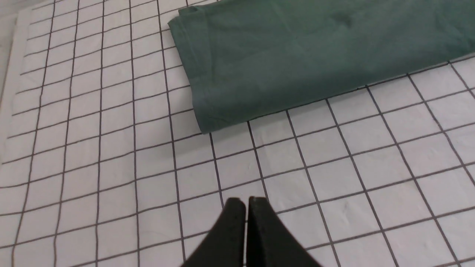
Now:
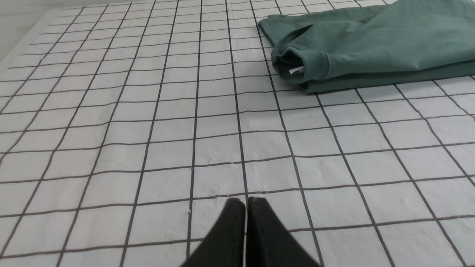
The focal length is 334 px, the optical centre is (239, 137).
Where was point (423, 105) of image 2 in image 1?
[443, 110]
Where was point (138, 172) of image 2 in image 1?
[179, 241]
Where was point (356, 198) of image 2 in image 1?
[383, 246]
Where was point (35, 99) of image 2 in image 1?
[55, 157]
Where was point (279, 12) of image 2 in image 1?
out of view
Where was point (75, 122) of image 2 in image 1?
[103, 184]
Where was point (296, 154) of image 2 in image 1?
[320, 197]
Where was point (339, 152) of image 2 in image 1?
[362, 190]
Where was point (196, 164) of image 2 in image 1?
hidden
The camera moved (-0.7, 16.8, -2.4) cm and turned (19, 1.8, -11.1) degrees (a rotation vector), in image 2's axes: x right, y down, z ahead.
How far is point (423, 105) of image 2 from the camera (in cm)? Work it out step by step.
Match in image 1: (443, 110)
Lens distortion: small
With the camera's turn undone = (443, 110) rotated by (-19, -1.8, 11.1) degrees = (429, 262)
Shift in y = 262 - 105 = 157 px
Pixels from centre = 262 - 137 = 125 px
Depth = (focal length × move down - pixels from centre × move ahead) / shift = (334 × 16.8 - 125 × (-2.4)) / 157 = (5611.2 - (-300)) / 157 = 5911.2 / 157 = 37.7 cm
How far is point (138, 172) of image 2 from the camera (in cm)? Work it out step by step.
Match in image 1: (179, 241)
Lens distortion: small
With the camera's turn undone = (179, 241) rotated by (-19, -1.8, 11.1) degrees = (122, 364)
Shift in y = 364 - 172 = 192 px
Pixels from centre = 364 - 137 = 227 px
Depth = (focal length × move down - pixels from centre × move ahead) / shift = (334 × 16.8 - 227 × (-2.4)) / 192 = (5611.2 - (-544.8)) / 192 = 6156 / 192 = 32.1 cm
